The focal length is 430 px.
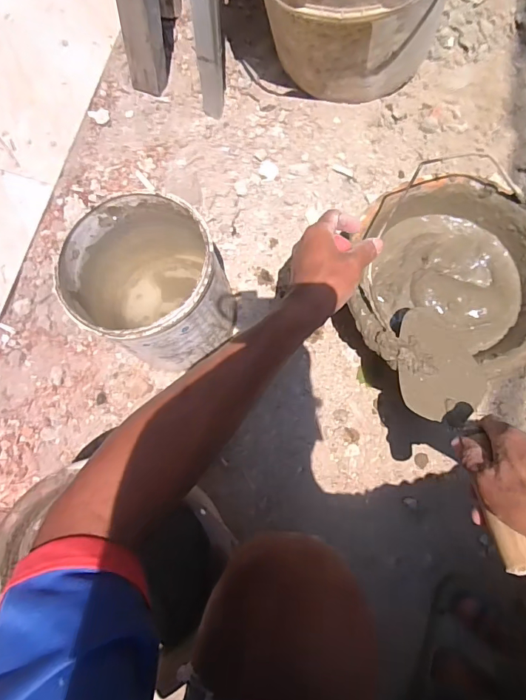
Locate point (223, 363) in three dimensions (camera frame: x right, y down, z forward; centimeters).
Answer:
(-2.9, 1.0, 32.5)

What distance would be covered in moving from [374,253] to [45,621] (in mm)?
375

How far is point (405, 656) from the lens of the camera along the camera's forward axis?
0.552 metres

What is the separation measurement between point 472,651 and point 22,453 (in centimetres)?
66.2

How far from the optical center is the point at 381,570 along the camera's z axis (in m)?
0.586

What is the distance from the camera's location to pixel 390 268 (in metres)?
0.548

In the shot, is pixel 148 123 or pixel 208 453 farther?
pixel 148 123

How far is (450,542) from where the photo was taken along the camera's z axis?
0.593m

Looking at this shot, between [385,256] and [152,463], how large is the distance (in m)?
0.406

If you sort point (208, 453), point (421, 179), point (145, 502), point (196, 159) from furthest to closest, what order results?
1. point (196, 159)
2. point (421, 179)
3. point (208, 453)
4. point (145, 502)

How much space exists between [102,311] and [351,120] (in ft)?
1.627

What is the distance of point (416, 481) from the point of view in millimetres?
609

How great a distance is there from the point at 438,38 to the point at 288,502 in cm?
79.4

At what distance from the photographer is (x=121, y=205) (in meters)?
0.527

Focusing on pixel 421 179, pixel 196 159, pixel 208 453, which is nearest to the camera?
pixel 208 453

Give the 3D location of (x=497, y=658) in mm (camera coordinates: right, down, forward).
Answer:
(297, 390, 537)

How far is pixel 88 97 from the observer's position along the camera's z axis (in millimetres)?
752

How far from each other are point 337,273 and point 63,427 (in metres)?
0.489

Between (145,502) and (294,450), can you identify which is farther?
(294,450)

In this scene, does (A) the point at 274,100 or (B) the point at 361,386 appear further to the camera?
(A) the point at 274,100

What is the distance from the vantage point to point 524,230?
510mm

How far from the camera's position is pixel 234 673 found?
0.774ft

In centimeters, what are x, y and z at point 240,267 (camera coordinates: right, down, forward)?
(-3.5, -12.9, 66.9)
